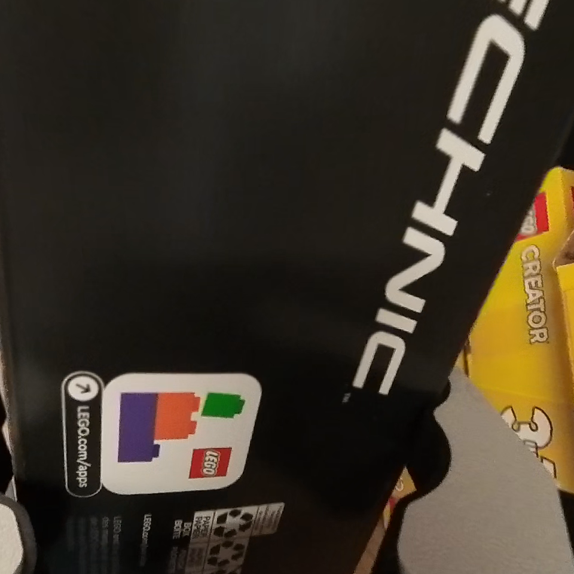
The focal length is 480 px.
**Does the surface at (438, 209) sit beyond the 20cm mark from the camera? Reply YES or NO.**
NO

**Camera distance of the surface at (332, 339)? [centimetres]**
8.5cm

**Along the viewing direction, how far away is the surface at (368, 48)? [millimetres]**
70mm

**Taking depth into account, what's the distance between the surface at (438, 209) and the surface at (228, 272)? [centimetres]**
3.5cm

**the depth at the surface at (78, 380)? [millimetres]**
70mm

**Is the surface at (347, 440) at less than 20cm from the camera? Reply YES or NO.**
YES

